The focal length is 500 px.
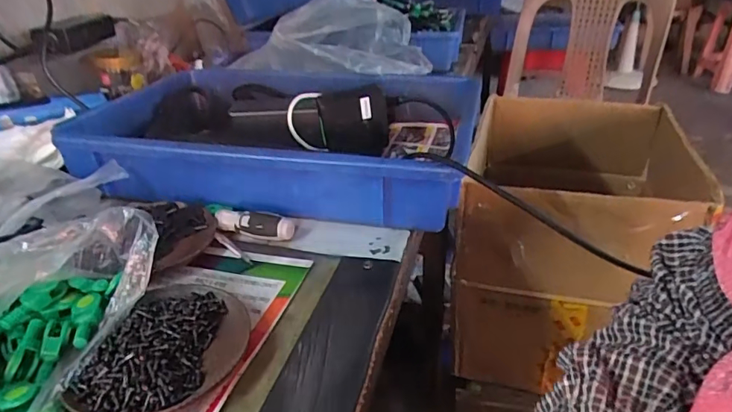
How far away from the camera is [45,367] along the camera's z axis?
309 millimetres

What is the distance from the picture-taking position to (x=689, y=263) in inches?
12.78

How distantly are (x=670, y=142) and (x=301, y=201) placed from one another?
0.811 meters

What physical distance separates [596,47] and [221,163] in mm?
1247

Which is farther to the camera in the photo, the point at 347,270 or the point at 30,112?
the point at 30,112

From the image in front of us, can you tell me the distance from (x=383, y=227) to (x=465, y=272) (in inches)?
11.08

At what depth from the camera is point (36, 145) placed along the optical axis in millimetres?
637

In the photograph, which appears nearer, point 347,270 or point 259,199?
point 347,270

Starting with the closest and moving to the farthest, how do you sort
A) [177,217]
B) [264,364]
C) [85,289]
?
[264,364]
[85,289]
[177,217]

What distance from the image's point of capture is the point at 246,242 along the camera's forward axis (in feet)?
1.523

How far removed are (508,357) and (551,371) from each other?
0.208ft

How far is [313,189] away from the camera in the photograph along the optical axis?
468 millimetres

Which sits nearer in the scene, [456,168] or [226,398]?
[226,398]

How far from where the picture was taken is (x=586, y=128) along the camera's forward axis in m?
0.950

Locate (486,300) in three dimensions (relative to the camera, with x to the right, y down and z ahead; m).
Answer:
(0.173, 0.136, 0.717)

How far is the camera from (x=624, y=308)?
342mm

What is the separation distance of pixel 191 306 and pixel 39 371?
0.095 meters

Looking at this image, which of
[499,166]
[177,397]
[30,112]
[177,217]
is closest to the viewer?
[177,397]

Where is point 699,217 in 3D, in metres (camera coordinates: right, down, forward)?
(0.388, 0.013, 0.578)

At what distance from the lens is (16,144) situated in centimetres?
64.0

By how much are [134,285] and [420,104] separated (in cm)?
41.4

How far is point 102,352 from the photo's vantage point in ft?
1.002

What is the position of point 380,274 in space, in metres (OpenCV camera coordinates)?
(0.012, 0.054, 0.397)
